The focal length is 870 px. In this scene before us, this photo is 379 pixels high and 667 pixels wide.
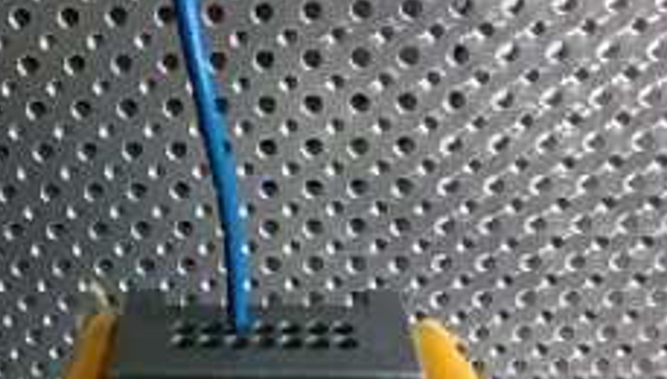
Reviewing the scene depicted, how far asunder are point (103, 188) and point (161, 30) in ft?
0.267

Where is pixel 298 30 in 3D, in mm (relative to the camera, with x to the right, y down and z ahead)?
(-15, -65, 363)

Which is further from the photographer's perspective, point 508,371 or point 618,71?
point 508,371

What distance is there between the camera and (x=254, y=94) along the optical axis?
0.375m

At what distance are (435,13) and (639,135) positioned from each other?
106mm

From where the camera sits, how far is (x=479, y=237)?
411 millimetres

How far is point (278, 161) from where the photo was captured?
1.278ft

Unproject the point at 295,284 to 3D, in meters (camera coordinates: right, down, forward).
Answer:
(-0.018, 0.046, 0.421)

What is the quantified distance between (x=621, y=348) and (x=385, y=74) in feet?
0.613

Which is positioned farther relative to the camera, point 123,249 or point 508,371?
point 508,371

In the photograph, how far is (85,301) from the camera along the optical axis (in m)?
0.418

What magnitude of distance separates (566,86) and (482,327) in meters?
0.127

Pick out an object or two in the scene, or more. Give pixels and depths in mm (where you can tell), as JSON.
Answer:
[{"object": "connector", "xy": [269, 351]}, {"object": "perforated counter", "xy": [575, 138], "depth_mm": 391}]

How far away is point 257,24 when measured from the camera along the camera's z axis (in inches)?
14.24

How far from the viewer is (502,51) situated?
376 millimetres

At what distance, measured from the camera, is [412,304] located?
0.427 m

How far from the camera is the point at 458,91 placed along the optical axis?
14.93 inches
